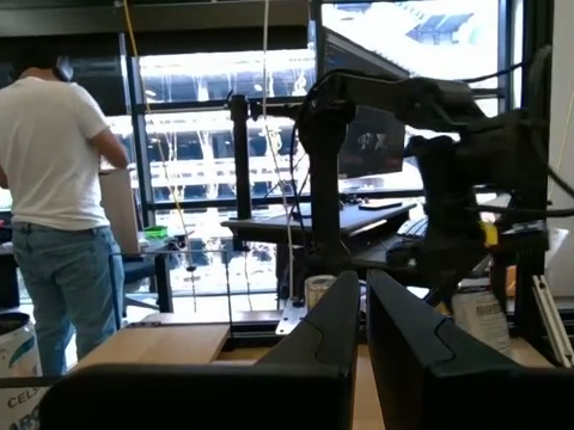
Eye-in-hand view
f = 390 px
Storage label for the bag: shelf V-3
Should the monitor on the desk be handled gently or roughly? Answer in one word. Gently
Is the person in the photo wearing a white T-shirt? Yes, a white T-shirt.
Report the depth value at point 32,63. 1.50m
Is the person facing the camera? No, facing away.
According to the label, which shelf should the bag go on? The bag should go on shelf V-3.
So how far away from us is the person at 49,203 in this picture? 1.45m
